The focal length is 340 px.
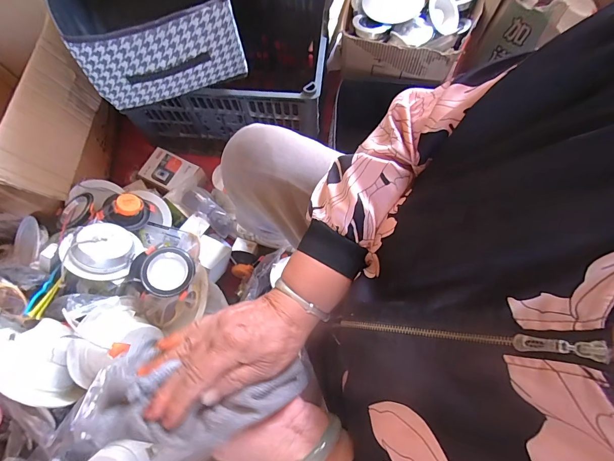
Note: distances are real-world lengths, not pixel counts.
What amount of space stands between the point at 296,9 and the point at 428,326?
976 mm

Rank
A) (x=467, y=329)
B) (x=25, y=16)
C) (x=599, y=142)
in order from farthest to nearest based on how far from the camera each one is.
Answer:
(x=25, y=16) > (x=467, y=329) > (x=599, y=142)

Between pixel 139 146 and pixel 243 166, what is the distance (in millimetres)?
674

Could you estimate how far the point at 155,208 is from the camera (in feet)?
2.638

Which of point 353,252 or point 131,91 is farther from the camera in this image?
point 131,91

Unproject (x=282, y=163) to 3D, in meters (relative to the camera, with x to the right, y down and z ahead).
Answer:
(-0.032, -0.087, 0.444)

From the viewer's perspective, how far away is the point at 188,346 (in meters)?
0.305

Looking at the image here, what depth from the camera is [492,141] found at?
239mm

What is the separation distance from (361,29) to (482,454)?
844mm

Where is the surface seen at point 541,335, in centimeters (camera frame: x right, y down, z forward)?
(11.9, 5.4, 17.4)

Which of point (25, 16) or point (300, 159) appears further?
point (25, 16)

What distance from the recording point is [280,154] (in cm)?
44.3

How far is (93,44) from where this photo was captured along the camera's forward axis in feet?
1.838

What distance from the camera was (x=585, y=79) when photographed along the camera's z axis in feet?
0.622

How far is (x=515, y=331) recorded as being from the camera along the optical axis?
187mm

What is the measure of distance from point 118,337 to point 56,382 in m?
0.129

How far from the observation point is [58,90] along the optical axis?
72.1 centimetres

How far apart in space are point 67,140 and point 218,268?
42.2 cm

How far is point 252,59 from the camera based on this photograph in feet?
3.637

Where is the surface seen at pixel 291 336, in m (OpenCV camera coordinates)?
(-0.013, 0.092, 0.299)

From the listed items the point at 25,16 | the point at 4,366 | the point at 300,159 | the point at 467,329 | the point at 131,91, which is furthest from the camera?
the point at 25,16

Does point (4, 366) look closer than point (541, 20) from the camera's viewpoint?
Yes

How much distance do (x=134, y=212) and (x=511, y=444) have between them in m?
0.759
